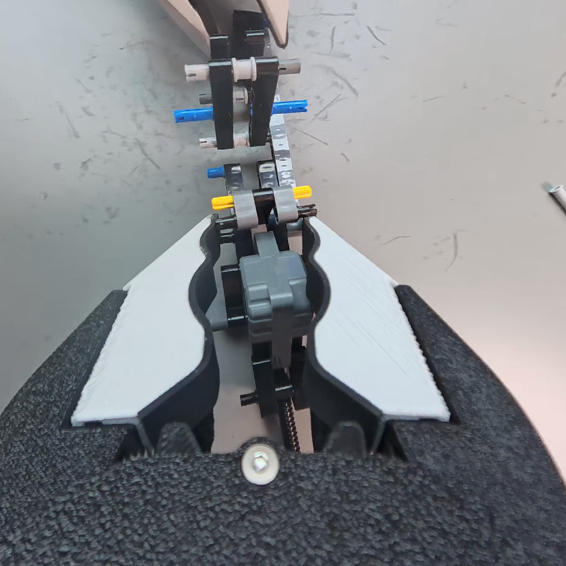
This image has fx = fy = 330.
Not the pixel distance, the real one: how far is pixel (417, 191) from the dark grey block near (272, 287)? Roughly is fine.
112 mm
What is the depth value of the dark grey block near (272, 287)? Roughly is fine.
115 mm
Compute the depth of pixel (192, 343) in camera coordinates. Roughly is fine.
77 mm
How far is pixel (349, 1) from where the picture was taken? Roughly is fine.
172 mm
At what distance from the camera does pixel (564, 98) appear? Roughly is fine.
187 mm
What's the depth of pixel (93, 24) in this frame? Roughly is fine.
156 mm
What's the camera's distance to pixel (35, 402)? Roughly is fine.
64 mm
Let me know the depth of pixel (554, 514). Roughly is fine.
56 mm
